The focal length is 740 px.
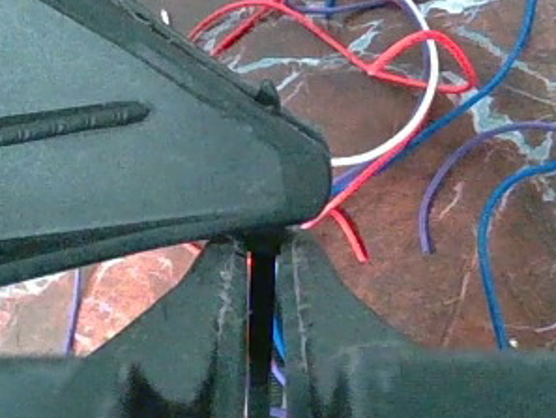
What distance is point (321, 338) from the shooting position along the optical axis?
0.290 feet

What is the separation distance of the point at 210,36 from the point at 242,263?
0.500 feet

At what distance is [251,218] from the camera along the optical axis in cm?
12.6

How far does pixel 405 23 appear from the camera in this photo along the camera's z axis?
0.218 meters

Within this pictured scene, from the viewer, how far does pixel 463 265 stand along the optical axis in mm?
193

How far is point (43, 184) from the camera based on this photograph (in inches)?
4.83

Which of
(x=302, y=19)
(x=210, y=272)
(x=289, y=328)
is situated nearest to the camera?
(x=289, y=328)

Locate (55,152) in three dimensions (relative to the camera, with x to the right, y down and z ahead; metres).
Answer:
(-0.037, -0.009, 0.121)

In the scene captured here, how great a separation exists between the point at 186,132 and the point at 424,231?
3.85 inches

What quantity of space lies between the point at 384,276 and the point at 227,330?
0.383 feet

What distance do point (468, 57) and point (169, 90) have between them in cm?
11.5

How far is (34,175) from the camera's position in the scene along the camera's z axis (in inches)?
4.80

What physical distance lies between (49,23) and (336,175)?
118 millimetres

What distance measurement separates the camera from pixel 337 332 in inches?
3.53

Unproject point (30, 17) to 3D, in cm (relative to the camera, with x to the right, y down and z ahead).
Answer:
(-3.9, -3.0, 11.4)

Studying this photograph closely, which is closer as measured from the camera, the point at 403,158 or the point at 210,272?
the point at 210,272

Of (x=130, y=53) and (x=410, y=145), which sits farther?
(x=410, y=145)

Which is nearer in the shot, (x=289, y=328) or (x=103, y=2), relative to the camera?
(x=289, y=328)

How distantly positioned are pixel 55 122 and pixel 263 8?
0.469ft

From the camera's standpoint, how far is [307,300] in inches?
3.99

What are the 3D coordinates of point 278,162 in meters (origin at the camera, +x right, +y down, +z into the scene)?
(0.000, -0.008, 0.124)

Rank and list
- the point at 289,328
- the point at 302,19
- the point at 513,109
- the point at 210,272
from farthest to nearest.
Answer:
the point at 302,19 → the point at 513,109 → the point at 210,272 → the point at 289,328

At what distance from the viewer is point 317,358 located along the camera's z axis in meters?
0.082
